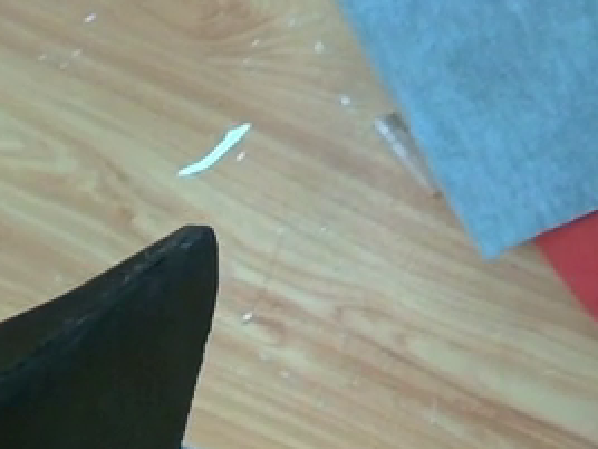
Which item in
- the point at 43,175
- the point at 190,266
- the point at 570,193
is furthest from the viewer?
the point at 43,175

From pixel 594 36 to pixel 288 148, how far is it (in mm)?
122

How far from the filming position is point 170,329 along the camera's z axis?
0.441ft

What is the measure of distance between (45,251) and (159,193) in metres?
0.057

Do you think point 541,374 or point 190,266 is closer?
point 190,266

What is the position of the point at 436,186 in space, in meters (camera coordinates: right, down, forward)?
(0.047, -0.013, 0.296)

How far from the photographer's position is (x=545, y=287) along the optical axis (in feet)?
0.940

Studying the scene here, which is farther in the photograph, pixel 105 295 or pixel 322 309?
pixel 322 309

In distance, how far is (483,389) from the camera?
0.300m

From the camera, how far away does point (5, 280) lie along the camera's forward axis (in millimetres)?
376

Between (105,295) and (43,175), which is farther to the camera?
(43,175)

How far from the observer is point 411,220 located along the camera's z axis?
0.993 feet

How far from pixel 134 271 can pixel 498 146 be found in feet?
0.518

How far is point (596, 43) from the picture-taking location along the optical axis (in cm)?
23.9

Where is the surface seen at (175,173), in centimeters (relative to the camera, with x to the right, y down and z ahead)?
(-4.5, -2.0, 33.9)

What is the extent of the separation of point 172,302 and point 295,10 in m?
0.197

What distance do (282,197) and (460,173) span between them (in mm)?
78

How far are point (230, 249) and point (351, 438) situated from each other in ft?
0.268

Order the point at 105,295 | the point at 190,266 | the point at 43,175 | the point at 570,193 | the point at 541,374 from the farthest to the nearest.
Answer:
the point at 43,175
the point at 541,374
the point at 570,193
the point at 190,266
the point at 105,295

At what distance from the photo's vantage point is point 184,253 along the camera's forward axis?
0.458 feet

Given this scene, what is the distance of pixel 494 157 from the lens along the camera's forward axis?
260 millimetres

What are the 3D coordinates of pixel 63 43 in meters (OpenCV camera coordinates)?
(-0.090, -0.071, 0.352)

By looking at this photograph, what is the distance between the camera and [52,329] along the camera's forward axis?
4.19 inches
